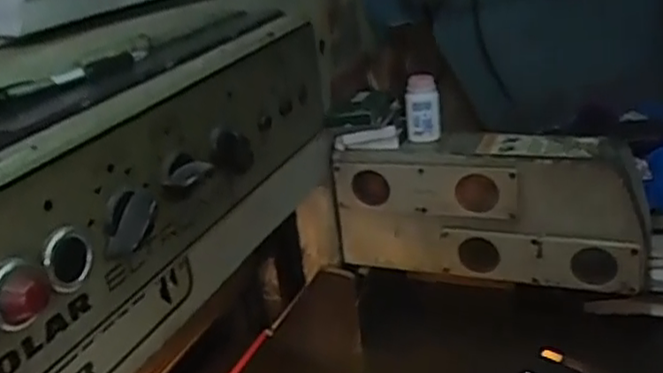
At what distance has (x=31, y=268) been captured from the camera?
1.172ft

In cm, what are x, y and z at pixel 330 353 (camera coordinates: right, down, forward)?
(-0.2, 23.9, 99.8)

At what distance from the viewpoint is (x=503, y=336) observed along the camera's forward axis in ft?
3.279

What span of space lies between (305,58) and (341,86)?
0.902ft

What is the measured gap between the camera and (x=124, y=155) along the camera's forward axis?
16.94 inches

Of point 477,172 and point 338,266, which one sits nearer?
point 477,172

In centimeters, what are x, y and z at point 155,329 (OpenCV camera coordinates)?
(-14.9, 12.1, 59.0)

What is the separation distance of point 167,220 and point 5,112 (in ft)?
0.396

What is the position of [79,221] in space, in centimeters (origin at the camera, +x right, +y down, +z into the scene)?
(-14.3, 2.0, 39.6)

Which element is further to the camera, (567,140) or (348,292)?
(348,292)

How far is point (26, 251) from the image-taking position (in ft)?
1.193

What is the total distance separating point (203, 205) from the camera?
1.673 feet

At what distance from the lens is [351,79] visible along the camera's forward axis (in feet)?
3.122

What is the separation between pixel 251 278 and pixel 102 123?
679mm

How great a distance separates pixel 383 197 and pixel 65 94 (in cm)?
52.4

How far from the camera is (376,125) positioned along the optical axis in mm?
884

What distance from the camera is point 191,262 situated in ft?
2.061

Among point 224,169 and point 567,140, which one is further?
point 567,140

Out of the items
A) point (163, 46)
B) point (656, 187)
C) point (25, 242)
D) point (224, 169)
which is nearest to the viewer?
point (25, 242)

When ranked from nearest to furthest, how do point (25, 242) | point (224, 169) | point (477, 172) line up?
point (25, 242) < point (224, 169) < point (477, 172)

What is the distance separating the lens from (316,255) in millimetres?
970

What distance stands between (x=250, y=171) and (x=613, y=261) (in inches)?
19.37

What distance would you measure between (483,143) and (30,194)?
0.608m
